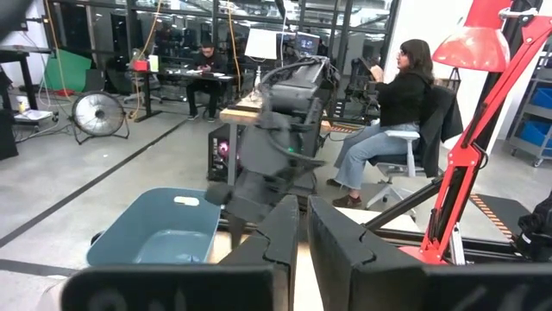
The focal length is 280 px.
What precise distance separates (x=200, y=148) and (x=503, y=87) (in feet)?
10.670

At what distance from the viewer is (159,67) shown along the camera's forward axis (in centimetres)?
377.9

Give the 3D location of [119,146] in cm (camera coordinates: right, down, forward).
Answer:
(-186.6, -13.8, 327.2)

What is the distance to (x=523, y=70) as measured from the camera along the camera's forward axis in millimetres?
441

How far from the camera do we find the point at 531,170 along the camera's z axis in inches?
148.05

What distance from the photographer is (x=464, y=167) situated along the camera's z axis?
0.529 metres

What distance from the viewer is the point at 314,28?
4147 mm

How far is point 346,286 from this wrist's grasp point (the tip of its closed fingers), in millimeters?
47

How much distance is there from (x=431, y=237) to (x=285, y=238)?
644 millimetres

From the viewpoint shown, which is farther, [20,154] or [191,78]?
[191,78]

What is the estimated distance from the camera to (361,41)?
4.373 m

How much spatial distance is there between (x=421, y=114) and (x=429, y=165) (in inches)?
14.54

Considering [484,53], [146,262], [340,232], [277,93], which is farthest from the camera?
[146,262]

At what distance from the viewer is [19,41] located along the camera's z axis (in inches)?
133.44

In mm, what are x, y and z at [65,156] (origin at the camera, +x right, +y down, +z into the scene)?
(-2236, -14, 2905)

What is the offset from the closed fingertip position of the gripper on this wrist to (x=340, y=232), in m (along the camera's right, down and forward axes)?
(0.006, 0.001, -0.036)

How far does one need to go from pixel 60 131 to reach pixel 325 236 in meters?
4.405

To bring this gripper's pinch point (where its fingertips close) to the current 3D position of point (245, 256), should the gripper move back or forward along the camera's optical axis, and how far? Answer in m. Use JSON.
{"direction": "back", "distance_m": 0.048}

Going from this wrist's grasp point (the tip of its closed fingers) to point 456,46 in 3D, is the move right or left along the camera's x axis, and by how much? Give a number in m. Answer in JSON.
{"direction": "right", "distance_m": 0.304}

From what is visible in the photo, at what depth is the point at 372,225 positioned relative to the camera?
69.2 cm

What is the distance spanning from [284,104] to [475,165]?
15.13 inches

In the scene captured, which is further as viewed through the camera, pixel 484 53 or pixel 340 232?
pixel 484 53

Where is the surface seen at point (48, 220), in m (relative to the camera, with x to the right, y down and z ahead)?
(-1.620, 0.442, 1.952)

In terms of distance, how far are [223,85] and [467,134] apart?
3.804m

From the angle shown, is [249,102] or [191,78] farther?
[191,78]

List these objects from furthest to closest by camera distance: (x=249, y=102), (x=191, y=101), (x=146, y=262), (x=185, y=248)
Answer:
1. (x=191, y=101)
2. (x=249, y=102)
3. (x=185, y=248)
4. (x=146, y=262)

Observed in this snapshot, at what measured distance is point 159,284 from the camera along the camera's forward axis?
3.6cm
